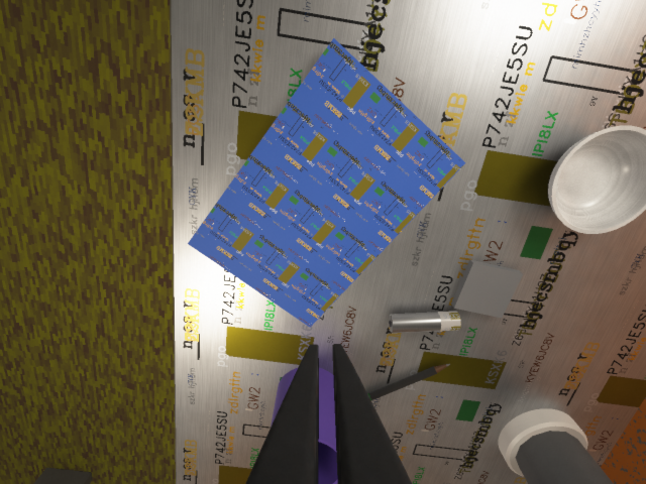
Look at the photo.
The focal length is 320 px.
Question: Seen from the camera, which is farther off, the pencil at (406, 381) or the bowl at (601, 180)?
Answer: the pencil

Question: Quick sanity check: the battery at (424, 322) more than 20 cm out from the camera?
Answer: yep

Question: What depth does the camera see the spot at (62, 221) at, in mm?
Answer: 1079 mm

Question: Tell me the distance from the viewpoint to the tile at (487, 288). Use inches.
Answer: 11.9 in

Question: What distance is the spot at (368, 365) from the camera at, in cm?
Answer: 34.5 cm

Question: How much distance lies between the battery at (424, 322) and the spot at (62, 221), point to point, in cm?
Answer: 124.9 cm

